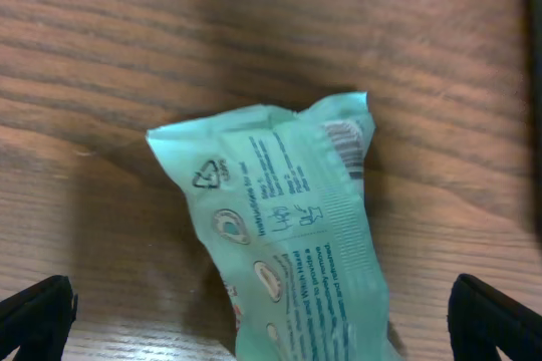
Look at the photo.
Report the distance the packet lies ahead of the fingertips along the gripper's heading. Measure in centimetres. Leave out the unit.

2.0

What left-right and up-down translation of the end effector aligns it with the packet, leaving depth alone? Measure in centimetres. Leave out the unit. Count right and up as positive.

[1.0, 3.4]

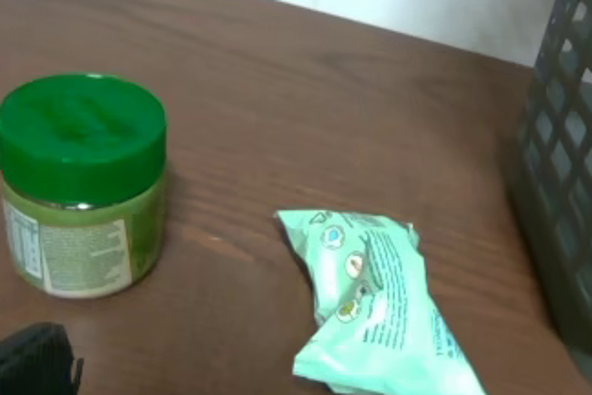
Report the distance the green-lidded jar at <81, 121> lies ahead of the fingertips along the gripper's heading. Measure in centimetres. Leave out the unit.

15.2

